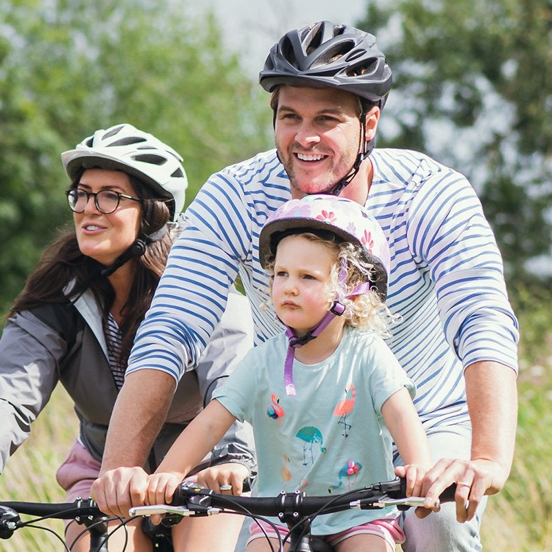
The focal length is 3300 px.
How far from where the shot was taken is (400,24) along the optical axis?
62.0 metres

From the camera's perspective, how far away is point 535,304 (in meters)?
30.0

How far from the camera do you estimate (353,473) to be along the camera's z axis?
7.35 metres

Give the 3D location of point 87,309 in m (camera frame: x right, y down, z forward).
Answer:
(-0.52, 0.09, 9.19)

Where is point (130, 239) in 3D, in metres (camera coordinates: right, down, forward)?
(-0.40, -0.10, 9.06)

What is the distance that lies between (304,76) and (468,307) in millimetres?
647

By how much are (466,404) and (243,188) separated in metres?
0.78

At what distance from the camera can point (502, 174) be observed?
62950 mm

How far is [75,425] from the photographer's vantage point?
2001cm

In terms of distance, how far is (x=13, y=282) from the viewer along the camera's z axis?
2862 inches

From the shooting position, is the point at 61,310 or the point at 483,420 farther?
the point at 61,310

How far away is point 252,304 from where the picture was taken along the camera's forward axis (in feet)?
27.0

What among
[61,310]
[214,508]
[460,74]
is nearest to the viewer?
[214,508]

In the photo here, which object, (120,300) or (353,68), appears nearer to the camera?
(353,68)

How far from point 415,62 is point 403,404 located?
54591 mm

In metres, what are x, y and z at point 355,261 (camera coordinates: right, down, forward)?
(0.17, -0.03, 7.22)

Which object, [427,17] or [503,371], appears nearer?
[503,371]

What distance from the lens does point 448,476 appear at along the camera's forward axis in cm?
659

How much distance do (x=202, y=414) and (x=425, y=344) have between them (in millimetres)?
852

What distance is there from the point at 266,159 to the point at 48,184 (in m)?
63.2

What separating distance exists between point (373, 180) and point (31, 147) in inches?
2460

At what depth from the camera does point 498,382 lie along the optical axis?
7.23m

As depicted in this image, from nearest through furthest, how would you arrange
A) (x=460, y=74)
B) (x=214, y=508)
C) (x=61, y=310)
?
(x=214, y=508) < (x=61, y=310) < (x=460, y=74)
